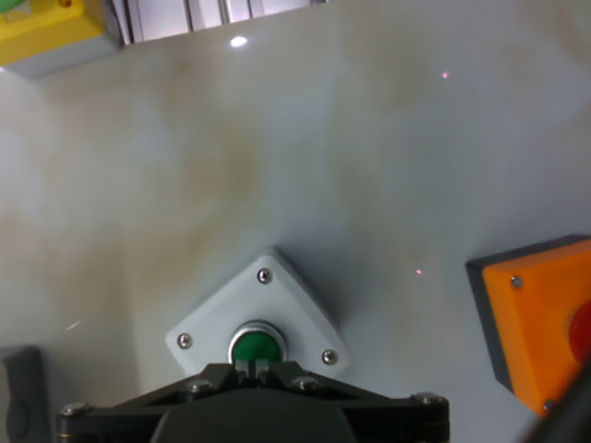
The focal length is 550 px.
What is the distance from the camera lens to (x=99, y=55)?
1.125 feet

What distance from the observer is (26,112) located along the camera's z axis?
348 millimetres

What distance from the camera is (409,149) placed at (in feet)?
1.151

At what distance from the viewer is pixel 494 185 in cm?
35.1

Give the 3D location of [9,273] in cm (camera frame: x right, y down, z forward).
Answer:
(-18.3, 3.4, 34.8)

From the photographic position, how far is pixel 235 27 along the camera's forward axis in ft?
1.146

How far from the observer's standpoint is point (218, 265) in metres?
0.349

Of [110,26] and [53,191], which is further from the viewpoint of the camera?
[53,191]

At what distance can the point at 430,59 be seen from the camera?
351mm

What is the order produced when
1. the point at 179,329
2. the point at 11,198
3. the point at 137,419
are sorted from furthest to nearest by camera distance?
the point at 11,198 > the point at 179,329 > the point at 137,419

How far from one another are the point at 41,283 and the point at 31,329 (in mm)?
30

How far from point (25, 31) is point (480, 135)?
0.881 feet

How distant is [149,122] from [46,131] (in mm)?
67

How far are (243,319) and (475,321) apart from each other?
0.156 m

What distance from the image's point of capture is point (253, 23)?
0.350 m

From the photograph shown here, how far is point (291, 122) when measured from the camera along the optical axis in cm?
35.0

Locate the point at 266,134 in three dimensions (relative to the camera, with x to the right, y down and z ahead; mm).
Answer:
(-18, -55, 350)

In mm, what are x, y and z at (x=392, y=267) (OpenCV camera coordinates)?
(60, 29, 351)

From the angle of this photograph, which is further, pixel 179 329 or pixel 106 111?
pixel 106 111

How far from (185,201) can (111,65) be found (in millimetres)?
98

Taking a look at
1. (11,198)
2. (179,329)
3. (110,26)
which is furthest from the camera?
(11,198)

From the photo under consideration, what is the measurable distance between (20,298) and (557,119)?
354 mm
